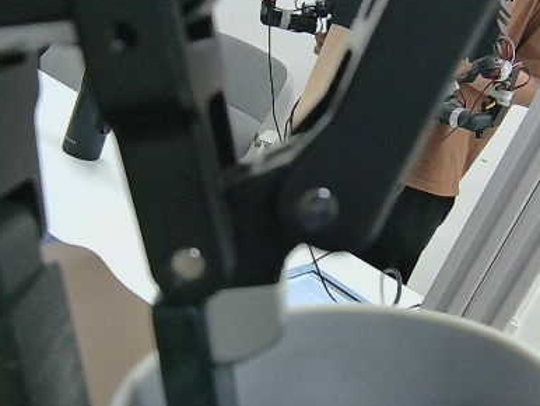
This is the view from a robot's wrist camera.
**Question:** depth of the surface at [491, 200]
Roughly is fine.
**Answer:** 0.46 m

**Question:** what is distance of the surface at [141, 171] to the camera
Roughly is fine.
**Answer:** 0.10 m

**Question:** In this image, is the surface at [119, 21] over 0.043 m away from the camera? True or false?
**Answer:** true

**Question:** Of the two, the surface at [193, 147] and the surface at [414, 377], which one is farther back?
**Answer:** the surface at [414, 377]

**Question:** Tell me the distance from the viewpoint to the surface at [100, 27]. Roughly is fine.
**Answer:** 0.08 m

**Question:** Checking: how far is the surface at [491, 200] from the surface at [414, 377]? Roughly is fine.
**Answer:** 0.34 m

